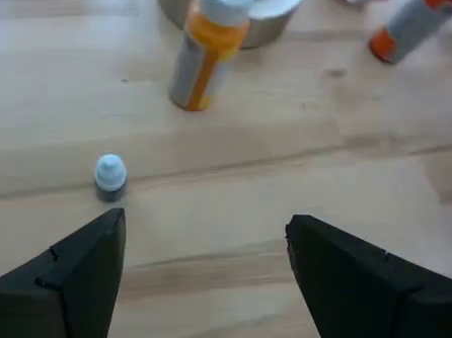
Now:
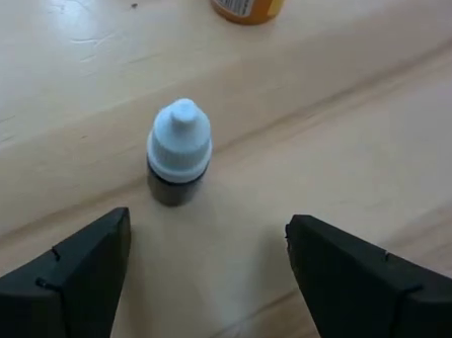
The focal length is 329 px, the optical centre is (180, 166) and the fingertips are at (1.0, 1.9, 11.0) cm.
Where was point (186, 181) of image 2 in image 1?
[109, 191]
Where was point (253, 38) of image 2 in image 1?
[189, 120]
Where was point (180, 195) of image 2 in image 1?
[111, 198]
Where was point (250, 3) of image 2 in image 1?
[188, 99]
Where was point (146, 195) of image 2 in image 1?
[92, 193]
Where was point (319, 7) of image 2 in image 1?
[235, 110]
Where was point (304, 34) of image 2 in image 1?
[218, 125]
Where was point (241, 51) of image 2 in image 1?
[179, 125]
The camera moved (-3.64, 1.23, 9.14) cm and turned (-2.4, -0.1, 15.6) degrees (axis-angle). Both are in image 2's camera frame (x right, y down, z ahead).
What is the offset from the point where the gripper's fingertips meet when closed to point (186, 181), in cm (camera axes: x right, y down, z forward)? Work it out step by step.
Match in image 1: (109, 191)
Lens distortion: small
Without the rotation = (109, 191) rotated by (2.4, 0.1, -15.6) degrees = (117, 195)
Disparity in x = 117 - 186 = -69 px
Pixels from centre = 117 - 180 = -63 px
Depth = (focal length × move right - pixels from centre × move ahead) / disparity = (329 × (-3.64) - (-63) × 9.14) / (-69) = (-1197.56 - (-575.82)) / (-69) = -621.74 / (-69) = 9.0 cm
Right of the camera = (x - centre x) × depth / focal length = (186 - 180) × 9.0 / 329 = 0.2 cm
Down from the camera = (y - centre y) × depth / focal length = (181 - 166) × 9.0 / 329 = 0.4 cm
From the fingertips = (right, down, depth) - fingertips = (0.2, 0.4, 9.0) - (1.0, 1.9, 11.0) = (-0.8, -1.5, -2.0) cm
If I closed now, would that point be between the fingertips? no
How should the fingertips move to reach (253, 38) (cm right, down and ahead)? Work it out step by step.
Match in image 1: (189, 120)
Lens distortion: small
Without the rotation = (189, 120) rotated by (2.4, 0.1, -15.6) degrees = (175, 105)
Disparity in x = 175 - 253 = -78 px
Pixels from centre = 175 - 180 = -5 px
Depth = (focal length × move right - pixels from centre × move ahead) / disparity = (329 × (-3.64) - (-5) × 9.14) / (-78) = (-1197.56 - (-45.7)) / (-78) = -1151.86 / (-78) = 14.8 cm
Right of the camera = (x - centre x) × depth / focal length = (253 - 180) × 14.8 / 329 = 3.3 cm
Down from the camera = (y - centre y) × depth / focal length = (38 - 166) × 14.8 / 329 = -5.8 cm
From the fingertips = (right, down, depth) - fingertips = (3.3, -5.8, 14.8) - (1.0, 1.9, 11.0) = (2.3, -7.7, 3.8) cm
If I closed now, would that point be between the fingertips? no
